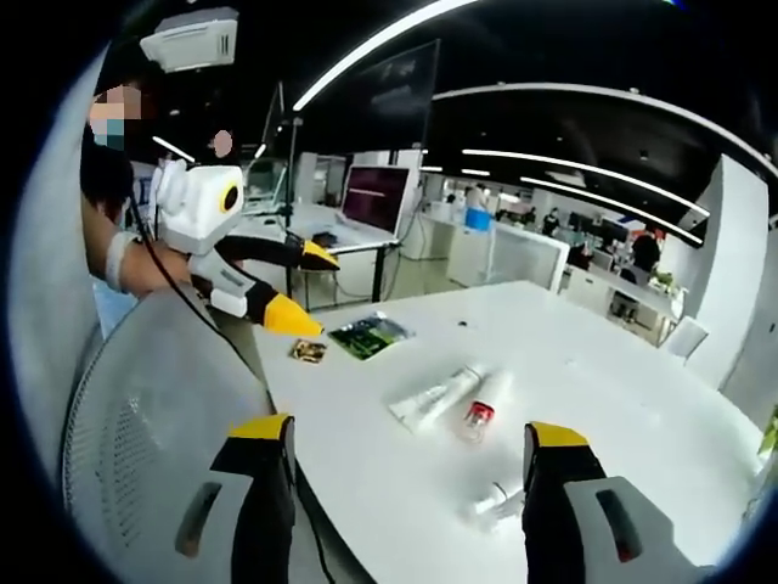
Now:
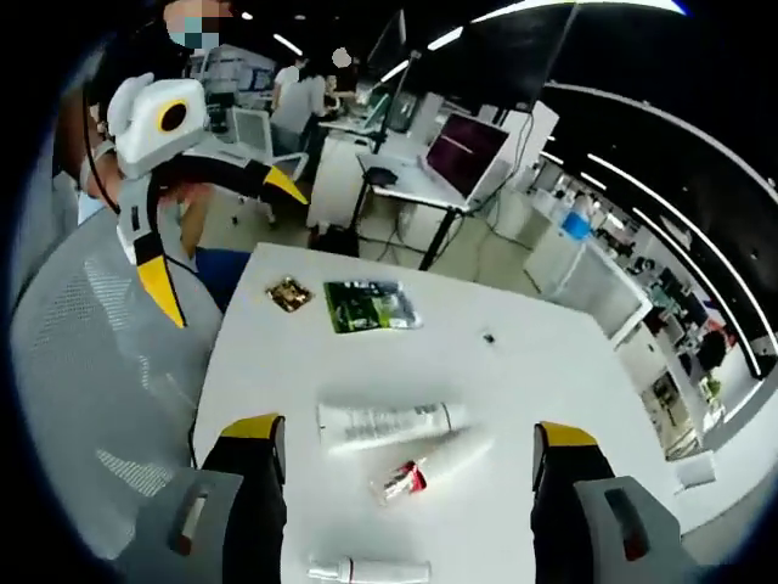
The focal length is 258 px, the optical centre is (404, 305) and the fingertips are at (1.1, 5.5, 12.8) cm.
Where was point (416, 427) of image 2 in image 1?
[460, 385]
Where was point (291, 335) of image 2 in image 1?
[330, 375]
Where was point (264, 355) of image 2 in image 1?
[322, 395]
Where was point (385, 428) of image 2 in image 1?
[442, 395]
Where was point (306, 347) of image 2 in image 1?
[348, 377]
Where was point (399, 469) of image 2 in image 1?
[468, 415]
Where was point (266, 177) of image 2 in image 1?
[305, 247]
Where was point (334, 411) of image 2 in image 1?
[402, 403]
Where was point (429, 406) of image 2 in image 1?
[458, 371]
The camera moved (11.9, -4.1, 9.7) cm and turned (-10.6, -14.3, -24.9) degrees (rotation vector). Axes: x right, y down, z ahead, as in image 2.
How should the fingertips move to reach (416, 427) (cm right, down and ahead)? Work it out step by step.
Same point in image 1: (460, 385)
Lens distortion: small
Without the rotation = (460, 385) rotated by (10.6, 14.3, 24.9) degrees = (495, 370)
Shift in x = 495 − 416 = 79 px
Pixels from centre = 495 − 404 = 91 px
Depth = (focal length × move right − pixels from centre × move ahead) / shift = (258 × 11.9 − 91 × 9.7) / 79 = (3070.2 − 882.7) / 79 = 2187.5 / 79 = 27.7 cm
Right of the camera ≈ 1.4 cm
Down from the camera ≈ 14.3 cm
Offset = (right, down, depth) − fingertips = (1.4, 14.3, 27.7) − (1.1, 5.5, 12.8) = (0.3, 8.8, 14.9) cm
Between the fingers? no
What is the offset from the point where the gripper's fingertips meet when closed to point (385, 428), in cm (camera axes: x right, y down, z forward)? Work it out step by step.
Same point in image 1: (442, 395)
Lens distortion: small
Without the rotation = (442, 395) rotated by (10.6, 14.3, 24.9) degrees = (473, 370)
Shift in x = 473 − 385 = 88 px
Pixels from centre = 473 − 404 = 69 px
Depth = (focal length × move right − pixels from centre × move ahead) / shift = (258 × 11.9 − 69 × 9.7) / 88 = (3070.2 − 669.3) / 88 = 2400.9 / 88 = 27.3 cm
Right of the camera ≈ -2.2 cm
Down from the camera ≈ 14.2 cm
Offset = (right, down, depth) − fingertips = (-2.2, 14.2, 27.3) − (1.1, 5.5, 12.8) = (-3.3, 8.7, 14.5) cm
Between the fingers? no
